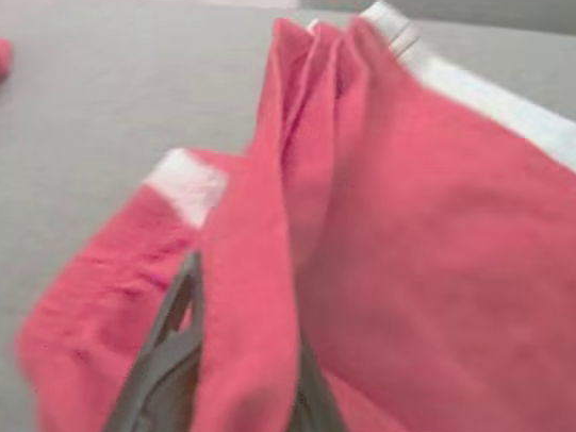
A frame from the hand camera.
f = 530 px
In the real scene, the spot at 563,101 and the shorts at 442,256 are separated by 167 millimetres, point to point.
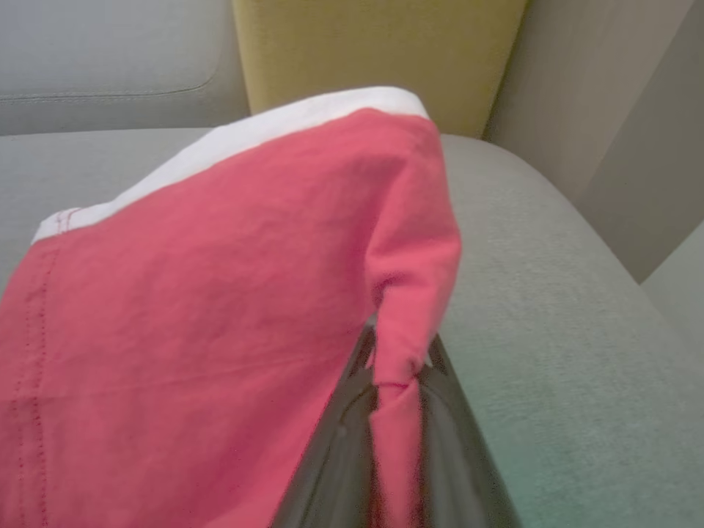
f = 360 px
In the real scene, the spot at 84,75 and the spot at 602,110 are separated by 552 millimetres, point to point.
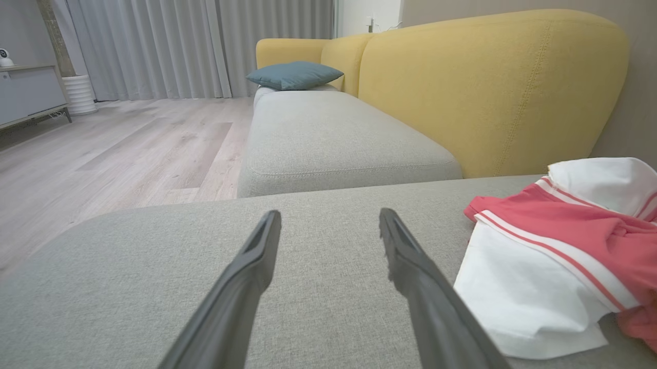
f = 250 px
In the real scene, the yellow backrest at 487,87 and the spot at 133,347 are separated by 764 millimetres, point to point.
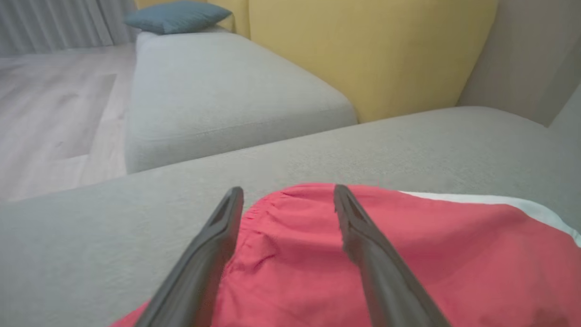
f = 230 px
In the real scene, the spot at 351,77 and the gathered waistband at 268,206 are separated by 594 millimetres, point to point.
